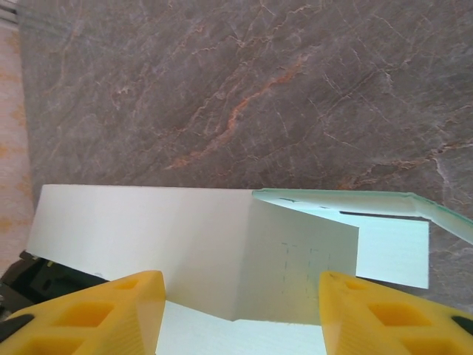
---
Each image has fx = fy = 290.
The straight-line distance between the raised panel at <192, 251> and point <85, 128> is 37 centimeters.
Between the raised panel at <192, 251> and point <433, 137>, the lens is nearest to the raised panel at <192, 251>.
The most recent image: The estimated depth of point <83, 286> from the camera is 17 centimeters.
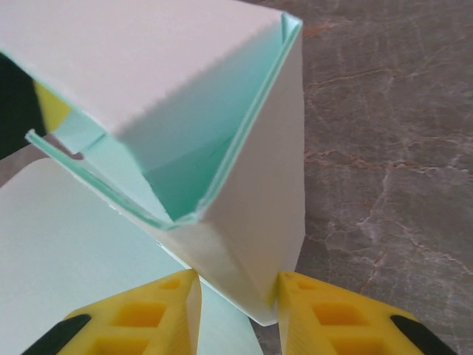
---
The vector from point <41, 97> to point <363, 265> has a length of 20 centimeters.
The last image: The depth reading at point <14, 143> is 14 centimeters.
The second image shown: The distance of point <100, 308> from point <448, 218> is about 18 centimeters.
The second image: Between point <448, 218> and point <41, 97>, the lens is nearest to point <41, 97>.
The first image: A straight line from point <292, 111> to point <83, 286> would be 19 centimeters long.
